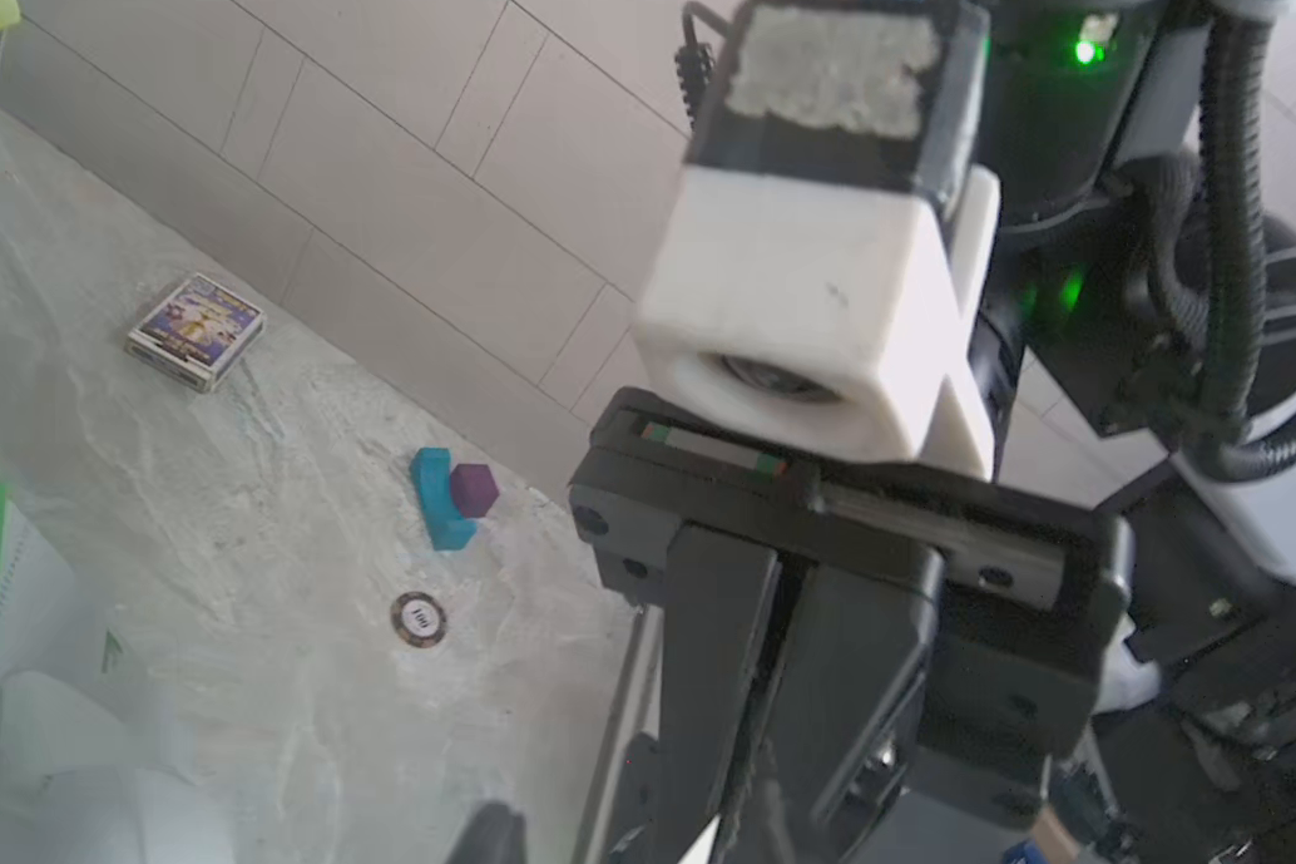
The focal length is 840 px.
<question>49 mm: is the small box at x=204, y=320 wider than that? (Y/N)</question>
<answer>Y.</answer>
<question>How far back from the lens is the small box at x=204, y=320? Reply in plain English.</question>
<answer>The camera is separated from the small box at x=204, y=320 by 24.6 in.</answer>
